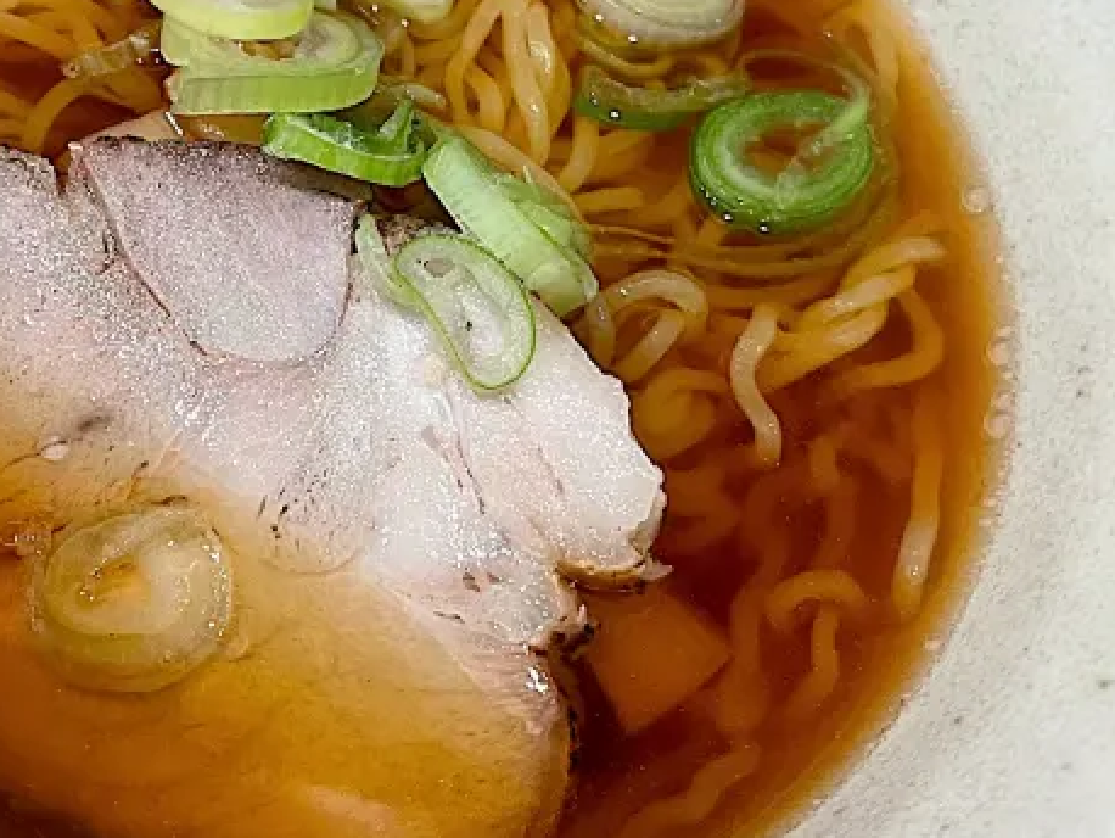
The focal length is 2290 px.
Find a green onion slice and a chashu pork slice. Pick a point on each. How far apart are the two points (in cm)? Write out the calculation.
Green onion slice: at (276, 69), depth ≈ 22.3 cm
Chashu pork slice: at (96, 417), depth ≈ 21.8 cm
Difference in the image plane ≈ 3.8 cm
Depth difference = 22.3 − 21.8 = 0.5 cm
Total distance = √(difference in the image plane² + depth difference²) = √(3.8² + 0.5²) = 3.8 cm
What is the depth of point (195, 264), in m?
0.22
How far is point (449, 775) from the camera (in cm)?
20.9
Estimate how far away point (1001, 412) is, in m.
0.22
